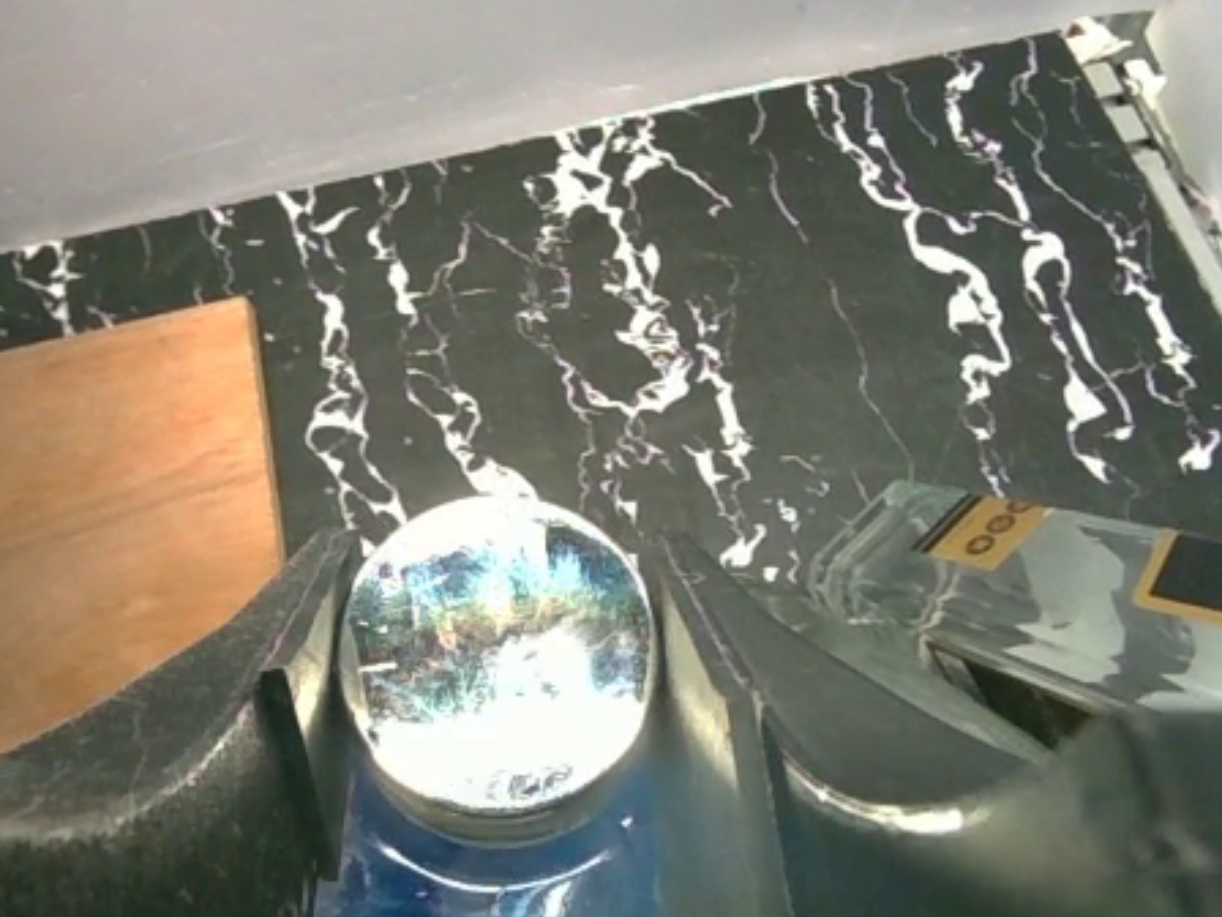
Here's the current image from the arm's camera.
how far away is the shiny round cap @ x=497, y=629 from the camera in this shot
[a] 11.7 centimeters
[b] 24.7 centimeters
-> [a] 11.7 centimeters
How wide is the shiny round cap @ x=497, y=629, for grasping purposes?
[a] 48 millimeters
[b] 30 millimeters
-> [b] 30 millimeters
